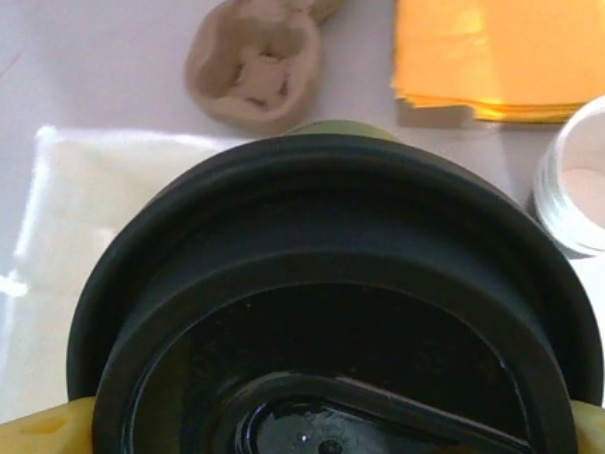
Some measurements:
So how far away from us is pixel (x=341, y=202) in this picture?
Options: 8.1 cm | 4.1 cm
8.1 cm
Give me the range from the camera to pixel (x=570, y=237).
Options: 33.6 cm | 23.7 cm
33.6 cm
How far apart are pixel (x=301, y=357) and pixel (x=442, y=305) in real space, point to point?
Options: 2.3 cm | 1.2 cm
2.3 cm
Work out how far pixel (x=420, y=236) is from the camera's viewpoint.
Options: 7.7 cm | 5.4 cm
7.7 cm
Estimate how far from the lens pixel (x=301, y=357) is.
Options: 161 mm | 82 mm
82 mm
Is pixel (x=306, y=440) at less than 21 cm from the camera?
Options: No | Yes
Yes
